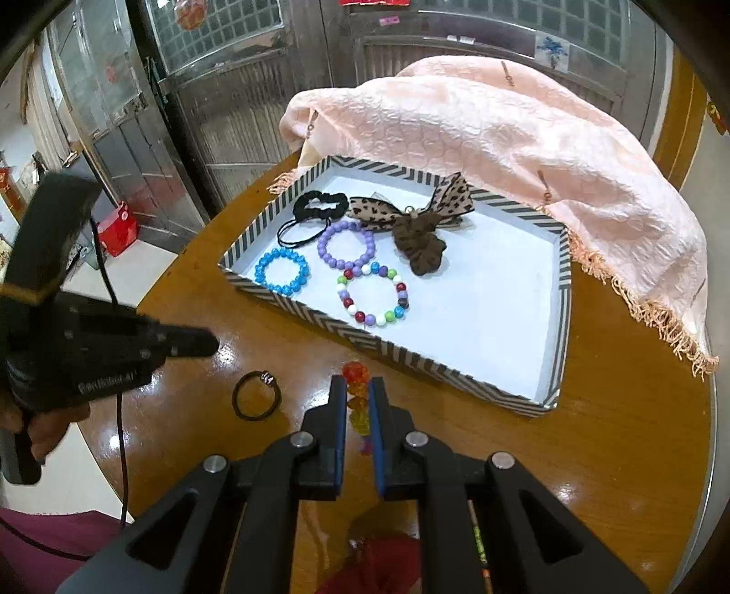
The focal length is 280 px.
How much is the distance from the spot at pixel (x=274, y=373) to the peach scarf at (x=502, y=137)? A rough figure will do.
16 in
